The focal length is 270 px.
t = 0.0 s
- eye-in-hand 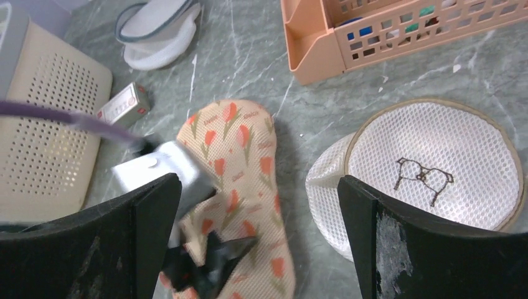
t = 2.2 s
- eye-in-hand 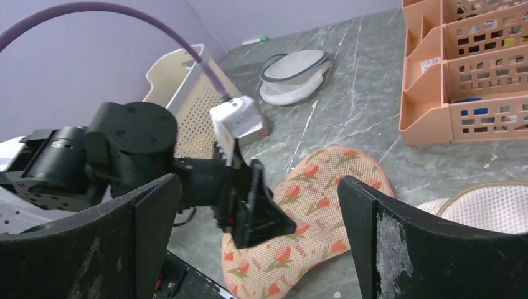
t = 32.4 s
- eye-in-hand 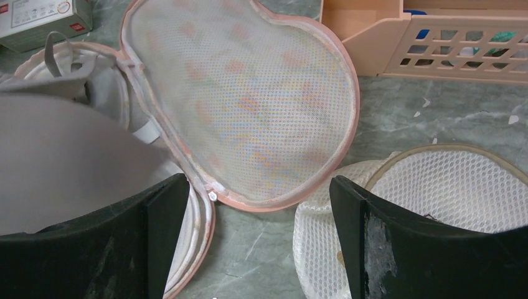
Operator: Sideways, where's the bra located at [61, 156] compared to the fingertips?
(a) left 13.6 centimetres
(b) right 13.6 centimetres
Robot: a
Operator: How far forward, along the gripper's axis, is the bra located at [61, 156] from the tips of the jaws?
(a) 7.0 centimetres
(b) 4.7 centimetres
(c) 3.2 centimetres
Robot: c
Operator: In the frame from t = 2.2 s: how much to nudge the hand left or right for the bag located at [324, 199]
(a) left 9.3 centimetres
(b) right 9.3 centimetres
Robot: b
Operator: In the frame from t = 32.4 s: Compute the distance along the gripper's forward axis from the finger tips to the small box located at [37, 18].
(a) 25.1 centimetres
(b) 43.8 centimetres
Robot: a
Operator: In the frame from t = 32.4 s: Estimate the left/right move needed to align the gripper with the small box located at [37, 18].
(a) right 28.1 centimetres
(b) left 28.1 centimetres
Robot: b
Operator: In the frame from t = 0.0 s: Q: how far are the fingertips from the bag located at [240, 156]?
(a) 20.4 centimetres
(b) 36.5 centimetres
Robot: a
